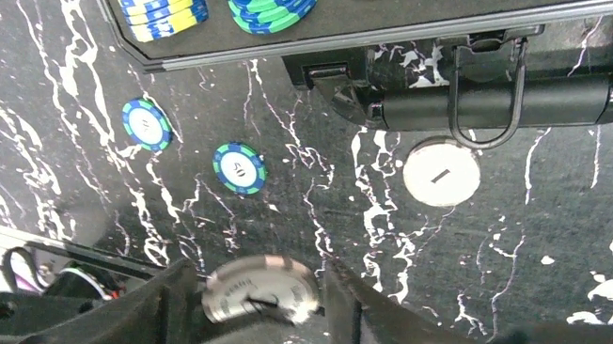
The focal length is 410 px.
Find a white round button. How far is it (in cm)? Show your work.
Location: (443, 168)
Endpoints: (405, 184), (477, 162)
Span in pixels = sqrt((477 - 405)^2 + (184 - 162)^2) = 75 px
True span: about 3.9 cm
Depth = focal length * true span / span in pixels = 410 * 3.9 / 75 = 21.3 cm
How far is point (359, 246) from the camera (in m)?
0.29
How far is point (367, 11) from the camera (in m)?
0.15
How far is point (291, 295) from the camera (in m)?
0.14
